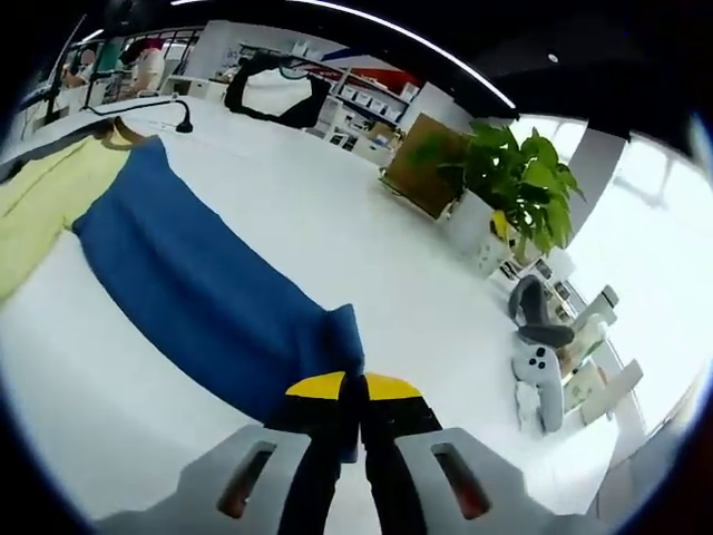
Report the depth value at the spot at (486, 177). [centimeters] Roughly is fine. 42 centimeters.
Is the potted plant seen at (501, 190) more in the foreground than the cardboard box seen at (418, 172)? Yep.
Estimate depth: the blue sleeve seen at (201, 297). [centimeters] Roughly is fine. 12 centimeters.
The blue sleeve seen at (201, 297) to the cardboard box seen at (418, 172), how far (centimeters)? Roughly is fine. 63 centimeters.
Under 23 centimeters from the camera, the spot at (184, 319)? Yep.
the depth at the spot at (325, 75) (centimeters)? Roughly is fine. 368 centimeters.
